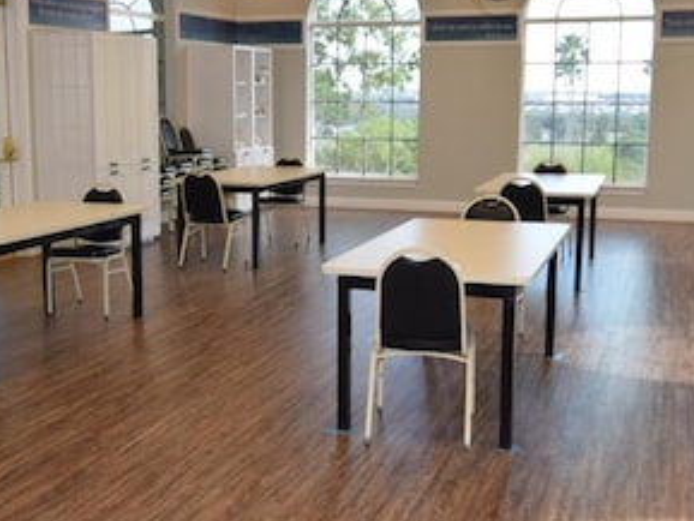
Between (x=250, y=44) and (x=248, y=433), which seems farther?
(x=250, y=44)

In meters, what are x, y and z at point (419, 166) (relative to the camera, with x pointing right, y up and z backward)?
(0.94, 1.25, -13.02)

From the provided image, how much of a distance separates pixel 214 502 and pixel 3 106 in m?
6.07

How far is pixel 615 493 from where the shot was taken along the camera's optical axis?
3941mm

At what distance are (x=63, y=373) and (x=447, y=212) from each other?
8.07 meters

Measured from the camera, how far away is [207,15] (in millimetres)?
12287

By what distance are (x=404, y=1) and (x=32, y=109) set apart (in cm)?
572

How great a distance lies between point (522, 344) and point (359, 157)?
7592 millimetres

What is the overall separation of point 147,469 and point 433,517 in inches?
48.2

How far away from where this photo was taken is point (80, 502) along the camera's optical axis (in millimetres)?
3721

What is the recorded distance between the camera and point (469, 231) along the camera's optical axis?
18.7ft

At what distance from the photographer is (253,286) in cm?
782

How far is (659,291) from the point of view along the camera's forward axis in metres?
7.86

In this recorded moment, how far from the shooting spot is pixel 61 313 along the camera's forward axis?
22.4 feet

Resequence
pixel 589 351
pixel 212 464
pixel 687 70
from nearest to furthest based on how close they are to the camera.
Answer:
1. pixel 212 464
2. pixel 589 351
3. pixel 687 70

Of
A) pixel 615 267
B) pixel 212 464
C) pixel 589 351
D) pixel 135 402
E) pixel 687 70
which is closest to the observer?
pixel 212 464

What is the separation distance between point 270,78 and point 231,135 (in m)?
1.63

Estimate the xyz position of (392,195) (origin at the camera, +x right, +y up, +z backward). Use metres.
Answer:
(0.60, 0.88, -13.22)

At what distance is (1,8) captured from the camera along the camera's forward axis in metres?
8.53

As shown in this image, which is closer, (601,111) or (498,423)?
(498,423)

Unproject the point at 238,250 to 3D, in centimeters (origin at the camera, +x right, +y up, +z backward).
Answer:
(-107, 10, -954)

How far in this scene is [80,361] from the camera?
564 centimetres

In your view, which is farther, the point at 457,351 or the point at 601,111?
the point at 601,111
